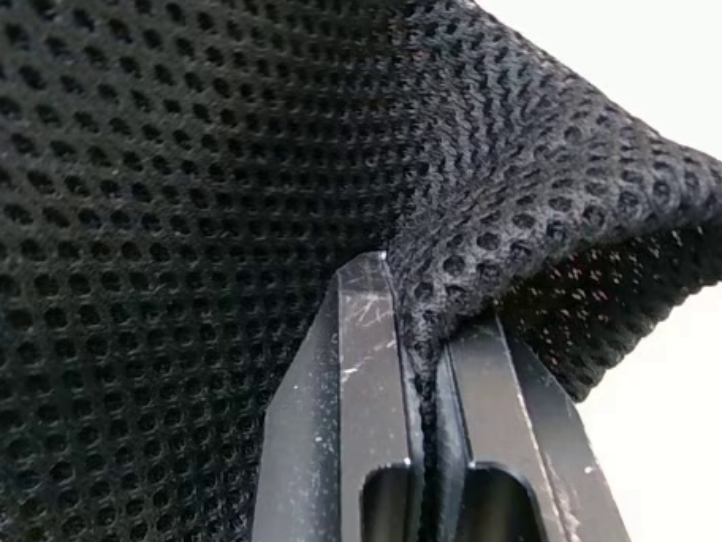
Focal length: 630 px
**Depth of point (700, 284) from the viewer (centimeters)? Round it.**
I'd estimate 9 centimeters.

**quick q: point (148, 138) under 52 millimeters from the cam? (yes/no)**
No

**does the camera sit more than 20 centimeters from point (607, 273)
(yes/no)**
No

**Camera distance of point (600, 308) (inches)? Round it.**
Somewhere near 4 inches.

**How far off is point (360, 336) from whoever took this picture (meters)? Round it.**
0.07 meters from the camera.

